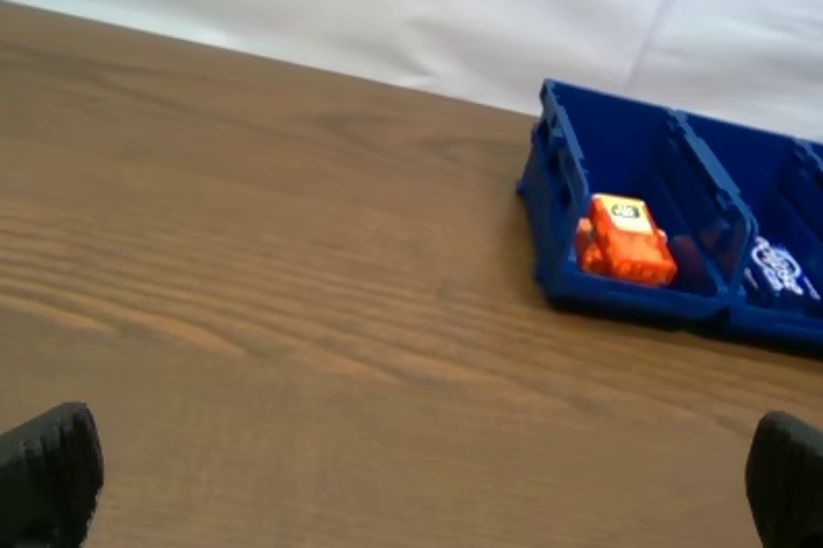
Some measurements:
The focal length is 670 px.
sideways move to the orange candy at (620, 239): Right by 10.5 centimetres.
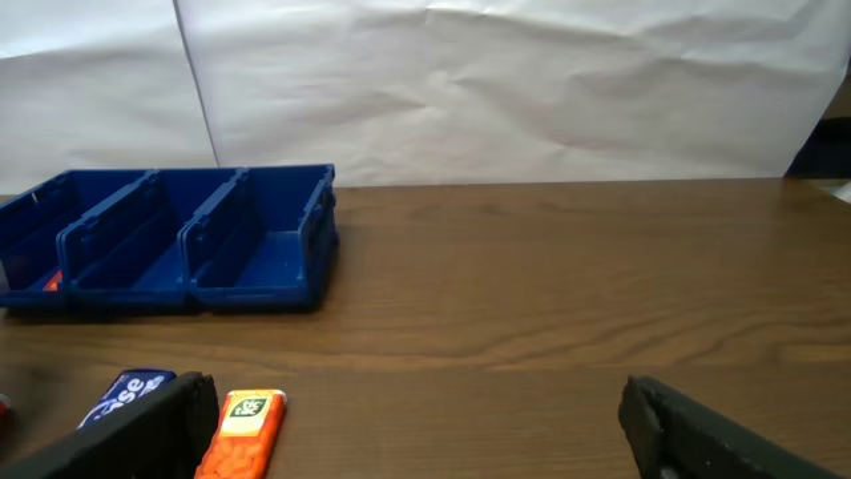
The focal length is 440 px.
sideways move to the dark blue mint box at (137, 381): Left by 18.9 centimetres.
